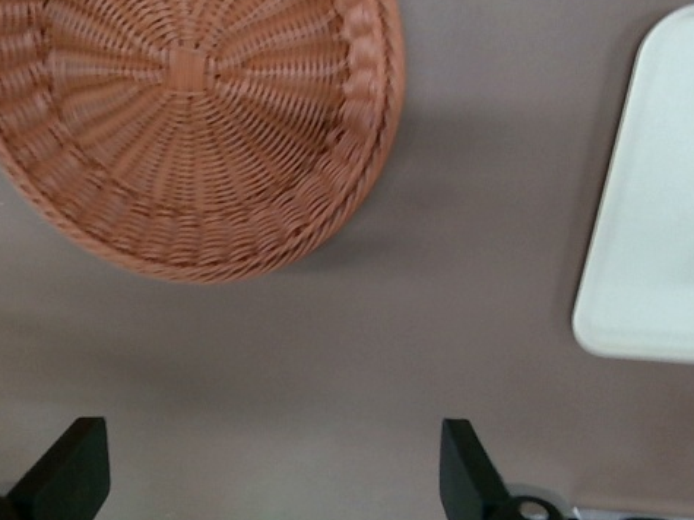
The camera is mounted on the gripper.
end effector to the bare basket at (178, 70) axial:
264 mm
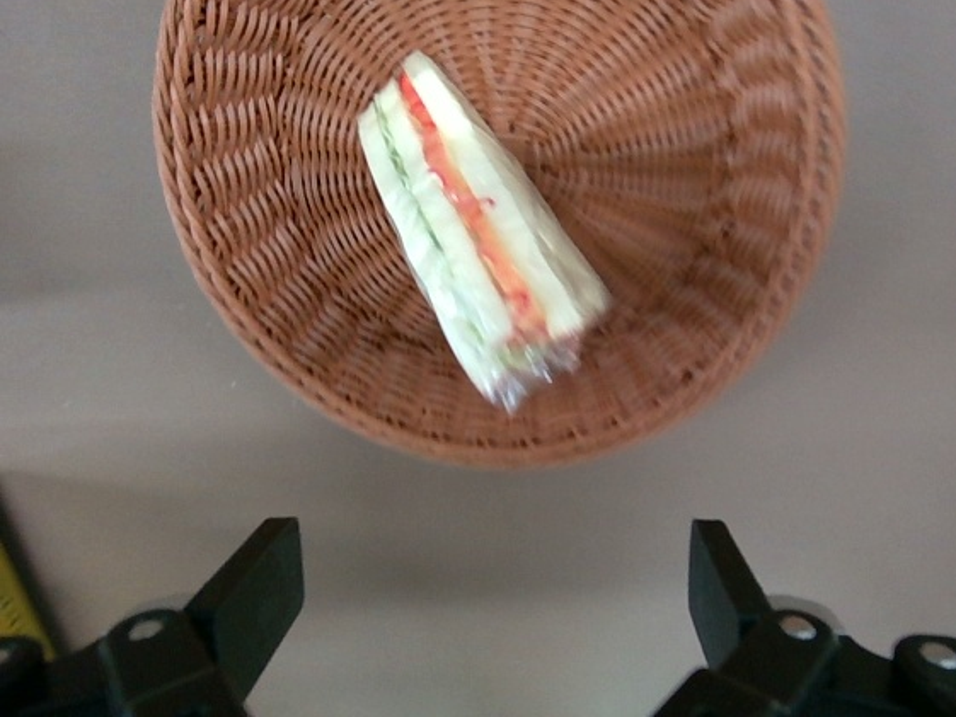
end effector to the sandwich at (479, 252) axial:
96 mm
